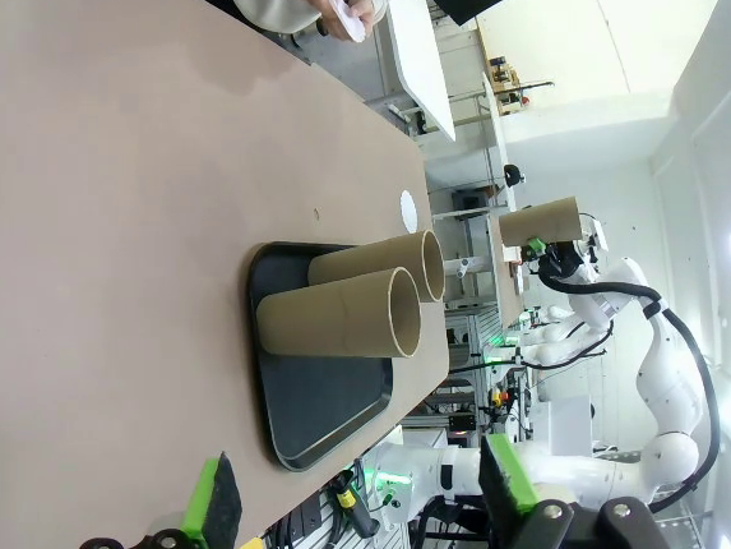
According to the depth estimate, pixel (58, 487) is 247 millimeters from the camera.
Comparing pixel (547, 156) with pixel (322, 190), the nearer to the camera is pixel (322, 190).
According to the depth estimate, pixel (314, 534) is 753 millimeters from the camera.
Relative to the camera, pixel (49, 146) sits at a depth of 275 millimeters.
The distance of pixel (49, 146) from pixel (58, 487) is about 244 millimeters.
